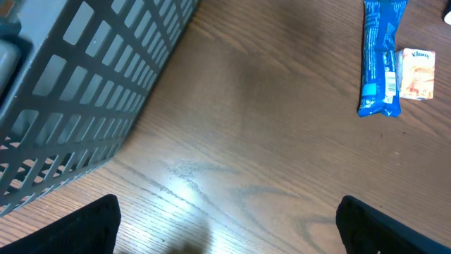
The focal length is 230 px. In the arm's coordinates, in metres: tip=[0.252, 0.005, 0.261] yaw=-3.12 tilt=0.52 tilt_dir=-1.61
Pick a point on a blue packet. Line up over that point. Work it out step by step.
Blue packet: pixel (384, 10)
Going straight down, the gripper lands at: (220, 159)
Offset right in the picture: about 0.256 m
Offset up in the picture: about 0.237 m
Picture right, in the arm's axes = (cos(yaw), sin(yaw)) = (cos(-3.12), sin(-3.12)) = (-1.000, -0.022)
Picture up, in the arm's axes = (-sin(yaw), cos(yaw)) = (0.022, -1.000)
Move = offset right * picture right + offset up * picture up = 0.256 * (-1.000, -0.022) + 0.237 * (0.022, -1.000) = (-0.251, -0.243) m
New position = tip + move = (0.252, 0.005) + (-0.251, -0.243) = (0.001, -0.238) m
Length of the move = sqrt((-0.251)^2 + (-0.243)^2) = 0.349 m
Already lined up (within 0.02 m)? 0.349 >= 0.02, so no
